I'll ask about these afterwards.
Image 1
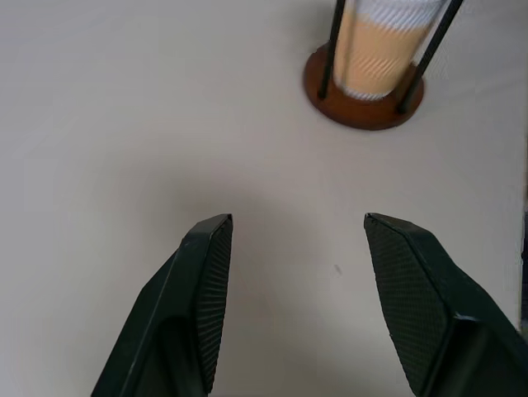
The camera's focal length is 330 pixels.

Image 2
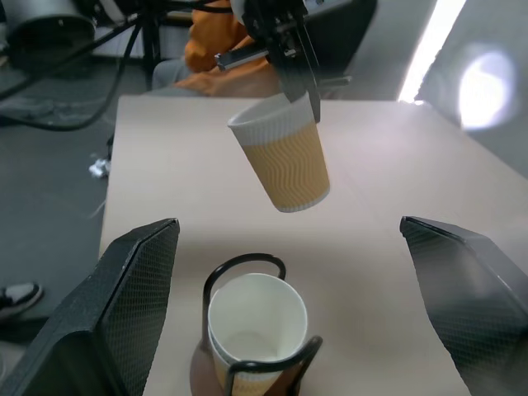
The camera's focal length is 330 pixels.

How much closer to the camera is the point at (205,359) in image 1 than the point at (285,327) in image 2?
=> 19.0 cm.
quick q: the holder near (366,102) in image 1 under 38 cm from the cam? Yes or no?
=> Yes.
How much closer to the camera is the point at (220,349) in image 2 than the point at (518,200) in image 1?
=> 3.7 cm.
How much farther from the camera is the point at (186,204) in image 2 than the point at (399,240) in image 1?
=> 37.8 cm.
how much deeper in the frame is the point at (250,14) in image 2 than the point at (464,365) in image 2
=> About 14.7 cm.
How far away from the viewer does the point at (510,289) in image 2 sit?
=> About 6.2 cm.
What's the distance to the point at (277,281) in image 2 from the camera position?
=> About 24.6 cm.
